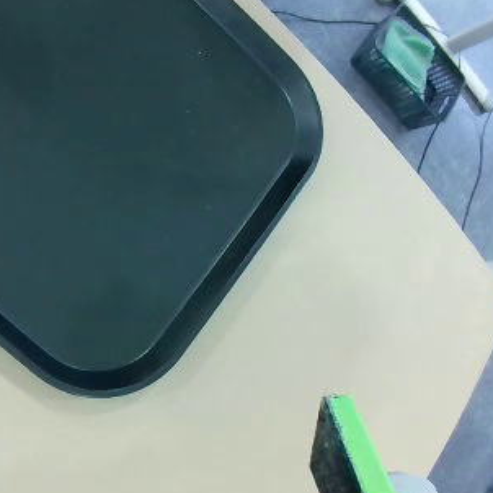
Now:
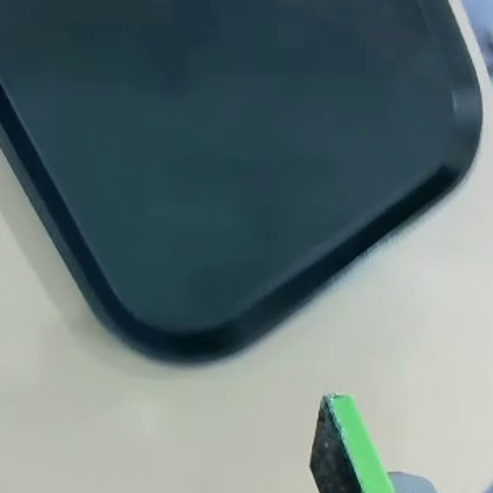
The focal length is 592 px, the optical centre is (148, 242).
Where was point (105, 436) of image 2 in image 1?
[89, 472]
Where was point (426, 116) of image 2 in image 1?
[264, 120]
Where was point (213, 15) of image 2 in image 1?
[50, 119]
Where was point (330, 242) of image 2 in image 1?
[215, 256]
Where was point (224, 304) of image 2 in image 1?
[143, 337]
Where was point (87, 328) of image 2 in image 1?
[42, 393]
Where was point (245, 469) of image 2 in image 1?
[220, 462]
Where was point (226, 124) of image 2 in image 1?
[90, 199]
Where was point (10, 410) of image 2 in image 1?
[7, 475]
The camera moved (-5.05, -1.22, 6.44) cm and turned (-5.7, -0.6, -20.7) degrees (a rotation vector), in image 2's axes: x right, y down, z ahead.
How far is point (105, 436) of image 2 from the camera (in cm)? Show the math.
Same point in image 1: (89, 472)
Lens distortion: too large to triangulate
Estimated depth ≈ 28.0 cm
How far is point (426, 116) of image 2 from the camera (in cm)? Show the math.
Same point in image 1: (264, 120)
Lens distortion: too large to triangulate
Estimated depth ≈ 31.8 cm
